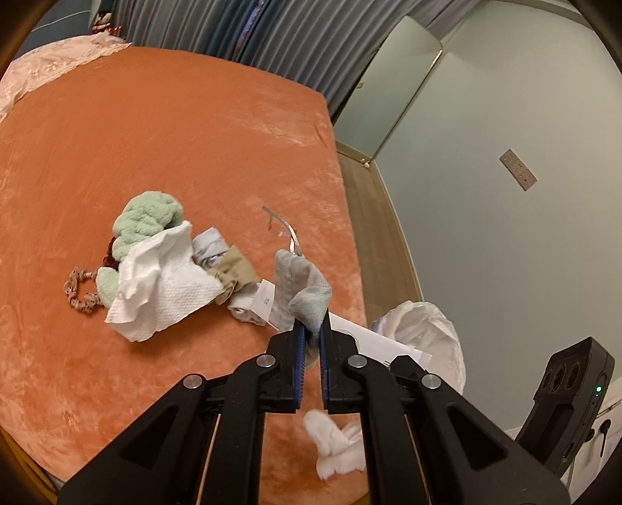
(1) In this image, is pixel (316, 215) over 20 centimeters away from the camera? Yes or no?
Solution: yes
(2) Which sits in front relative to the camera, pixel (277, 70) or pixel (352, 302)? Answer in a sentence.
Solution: Pixel (352, 302) is the nearer one.
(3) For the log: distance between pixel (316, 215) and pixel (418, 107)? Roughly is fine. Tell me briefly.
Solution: About 178 centimeters, straight-line.
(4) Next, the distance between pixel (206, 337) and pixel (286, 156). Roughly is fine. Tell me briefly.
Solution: Around 51 centimeters.
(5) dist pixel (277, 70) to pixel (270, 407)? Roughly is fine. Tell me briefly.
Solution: Somewhere around 204 centimeters.
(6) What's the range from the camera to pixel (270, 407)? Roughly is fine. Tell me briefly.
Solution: Looks like 7 centimeters.
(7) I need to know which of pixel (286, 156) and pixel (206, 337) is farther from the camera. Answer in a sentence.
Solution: Pixel (286, 156) is the farther one.
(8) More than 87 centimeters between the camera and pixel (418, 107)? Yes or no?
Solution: yes
